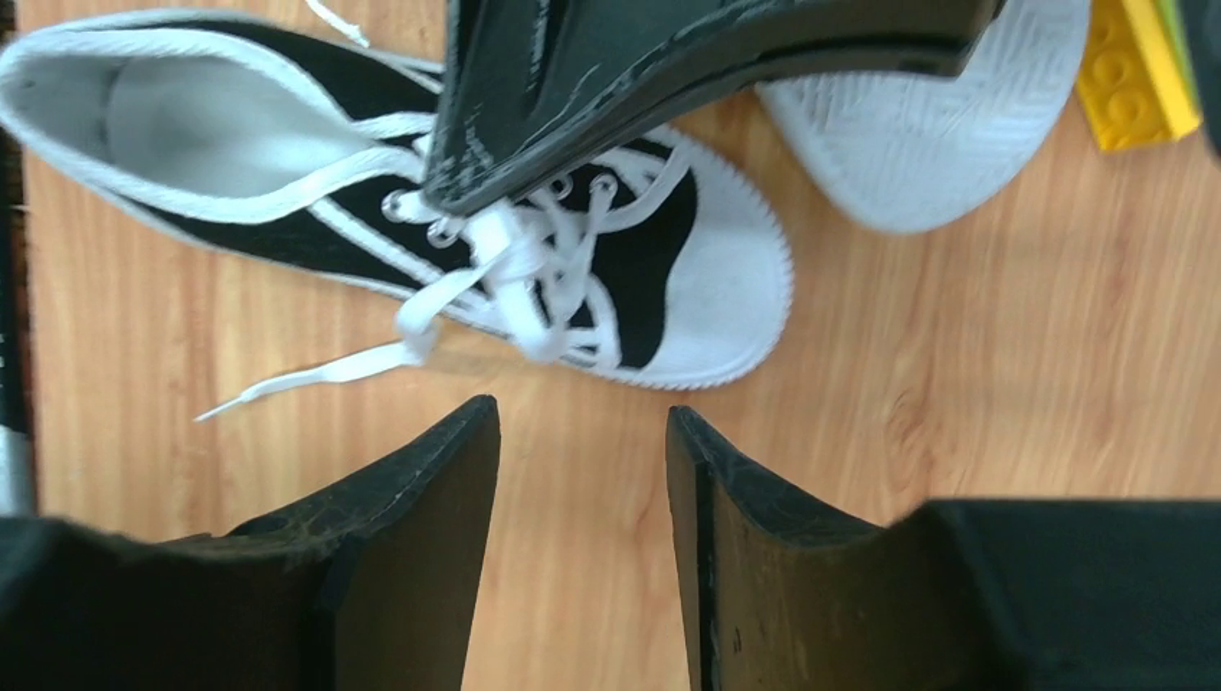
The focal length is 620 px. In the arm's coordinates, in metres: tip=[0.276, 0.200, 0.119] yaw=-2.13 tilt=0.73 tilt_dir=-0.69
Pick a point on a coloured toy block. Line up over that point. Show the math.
Coloured toy block: pixel (1133, 92)
Going straight down, the gripper lands at: (569, 366)
Gap right in the picture ≈ 0.212 m
Gap up in the picture ≈ 0.094 m
Picture right, in the arm's axes = (cos(yaw), sin(yaw)) = (cos(-2.13), sin(-2.13)) = (-0.531, -0.848)
Picture up, in the arm's axes = (-sin(yaw), cos(yaw)) = (0.848, -0.531)
Move = gap right × picture right + gap up × picture up = 0.212 × (-0.531, -0.848) + 0.094 × (0.848, -0.531) = (-0.033, -0.230) m
New position = tip + move = (0.276, 0.200) + (-0.033, -0.230) = (0.243, -0.030) m
Length of the move = √((-0.033)² + (-0.230)²) = 0.232 m
Already lined up (within 0.02 m)? 0.232 ≥ 0.02, so no
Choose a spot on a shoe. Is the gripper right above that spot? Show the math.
Shoe: pixel (913, 144)
Going straight down, the gripper lands at: (569, 366)
Gap right in the picture ≈ 0.118 m
Gap up in the picture ≈ 0.073 m
Picture right, in the arm's axes = (cos(yaw), sin(yaw)) = (cos(-2.13), sin(-2.13)) = (-0.531, -0.848)
Picture up, in the arm's axes = (-sin(yaw), cos(yaw)) = (0.848, -0.531)
Move = gap right × picture right + gap up × picture up = 0.118 × (-0.531, -0.848) + 0.073 × (0.848, -0.531) = (-0.001, -0.139) m
New position = tip + move = (0.276, 0.200) + (-0.001, -0.139) = (0.275, 0.061) m
Length of the move = √((-0.001)² + (-0.139)²) = 0.139 m
Lined up (within 0.02 m)? 0.139 ≥ 0.02, so no
